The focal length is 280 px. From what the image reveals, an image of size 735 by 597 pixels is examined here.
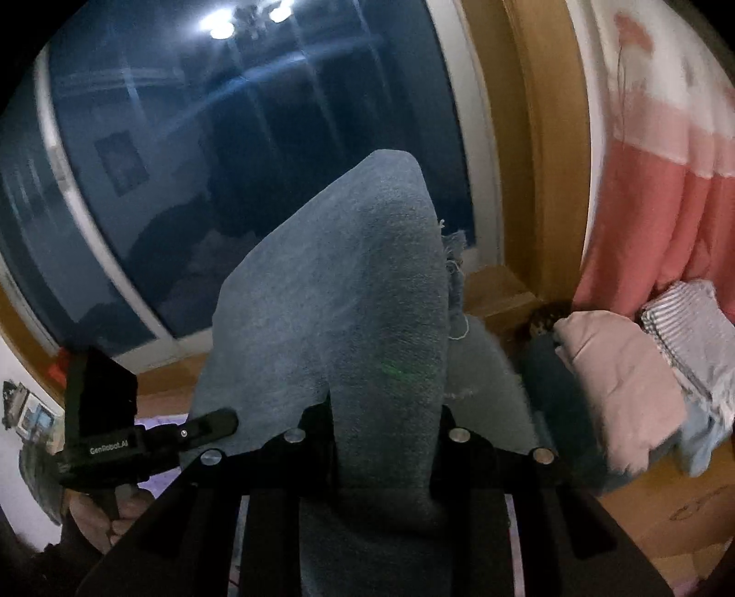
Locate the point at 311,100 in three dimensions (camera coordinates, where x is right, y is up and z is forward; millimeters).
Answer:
(-80, 286, 309)

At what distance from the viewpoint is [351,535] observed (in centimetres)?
7.7

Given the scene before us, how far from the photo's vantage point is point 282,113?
0.318 metres

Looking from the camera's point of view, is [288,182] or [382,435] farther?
[288,182]

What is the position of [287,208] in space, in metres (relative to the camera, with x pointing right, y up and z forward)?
(-0.130, 0.154, 0.414)

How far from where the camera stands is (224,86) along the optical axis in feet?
0.908

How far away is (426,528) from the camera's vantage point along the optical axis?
0.074 meters

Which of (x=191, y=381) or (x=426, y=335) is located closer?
(x=426, y=335)

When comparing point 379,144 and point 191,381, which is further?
point 191,381

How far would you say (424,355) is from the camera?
9.1cm

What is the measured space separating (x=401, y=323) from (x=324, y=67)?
0.384m

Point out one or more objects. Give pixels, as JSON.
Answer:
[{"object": "pink curtain", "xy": [653, 198]}]

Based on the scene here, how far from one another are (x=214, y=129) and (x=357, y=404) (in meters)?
0.438

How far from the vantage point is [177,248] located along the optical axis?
1.409 ft

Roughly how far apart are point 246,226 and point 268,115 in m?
0.187

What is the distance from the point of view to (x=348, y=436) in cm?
9.2

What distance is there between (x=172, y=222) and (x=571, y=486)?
571mm

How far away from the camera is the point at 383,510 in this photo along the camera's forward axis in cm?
7.9
